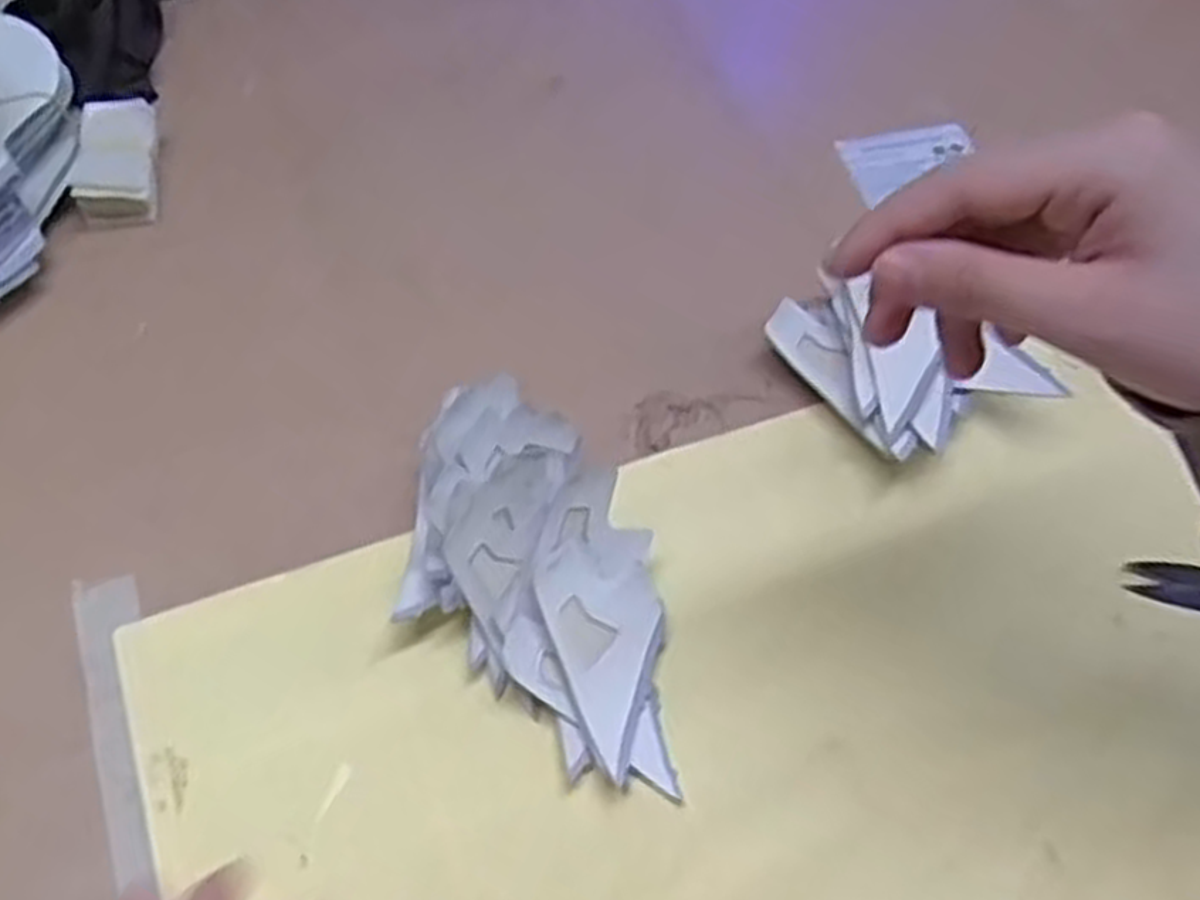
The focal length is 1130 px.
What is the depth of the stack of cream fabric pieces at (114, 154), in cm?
54.2
